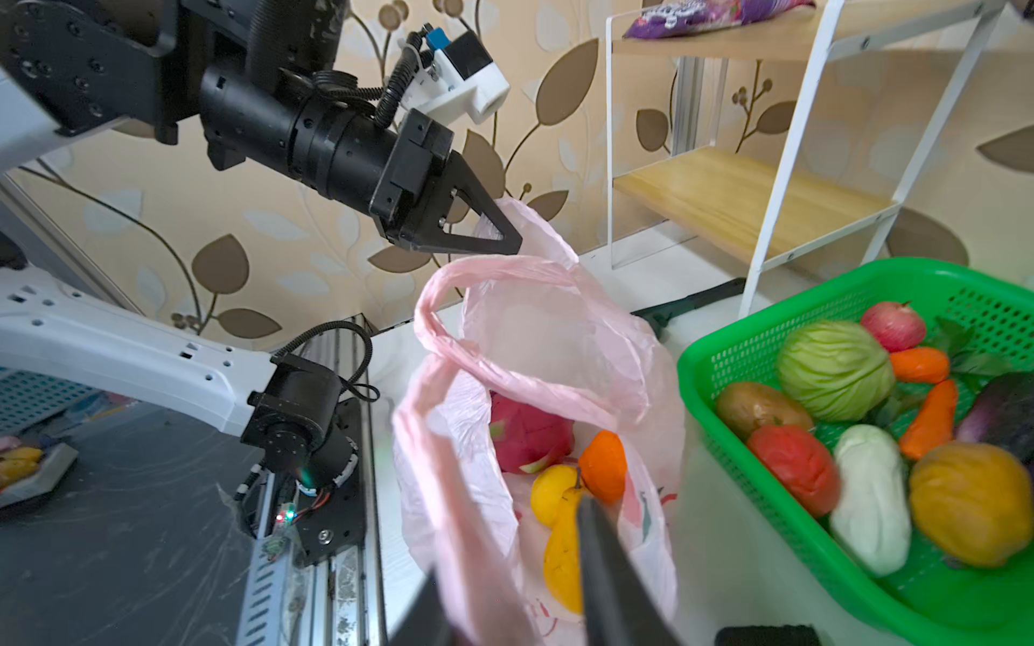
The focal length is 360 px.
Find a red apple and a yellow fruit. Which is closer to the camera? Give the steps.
Red apple: at (892, 321), depth ≈ 41.0 cm
Yellow fruit: at (558, 478), depth ≈ 34.2 cm
Depths: 34.2 < 41.0
Answer: yellow fruit
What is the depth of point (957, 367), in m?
0.40
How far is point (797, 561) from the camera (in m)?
0.32
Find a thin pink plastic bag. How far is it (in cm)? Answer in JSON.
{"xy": [475, 528], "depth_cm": 7.2}
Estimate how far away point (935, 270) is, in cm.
41.6
